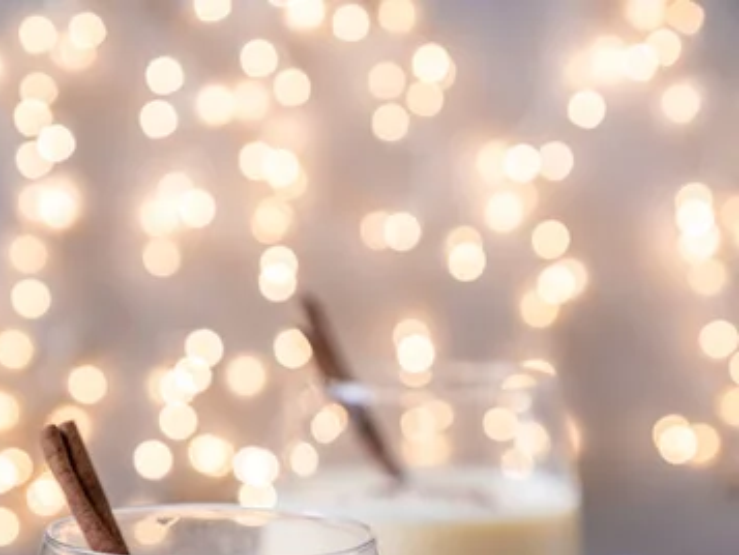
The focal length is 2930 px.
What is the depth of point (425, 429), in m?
0.826
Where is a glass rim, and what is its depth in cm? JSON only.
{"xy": [214, 514], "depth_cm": 62.1}
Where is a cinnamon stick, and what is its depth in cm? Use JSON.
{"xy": [114, 545], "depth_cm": 60.0}
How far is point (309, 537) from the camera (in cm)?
62.3
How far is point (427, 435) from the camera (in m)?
0.827
